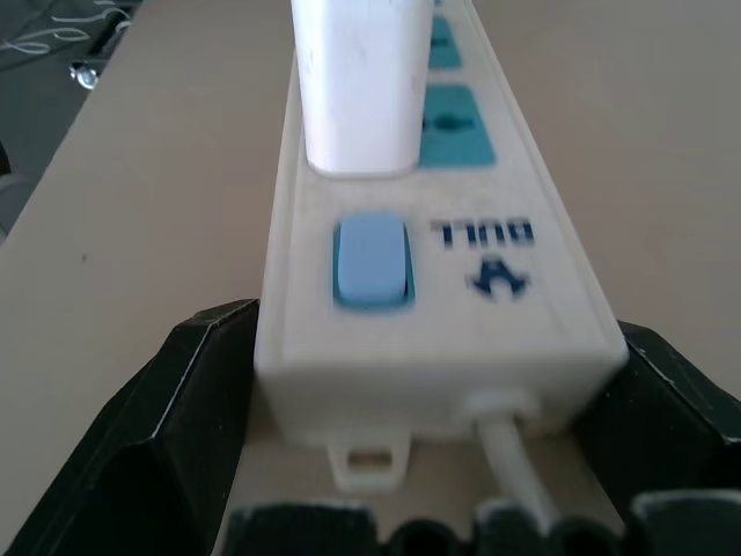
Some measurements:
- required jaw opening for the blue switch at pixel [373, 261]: 0.5 in
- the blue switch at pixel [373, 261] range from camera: 3.1 in
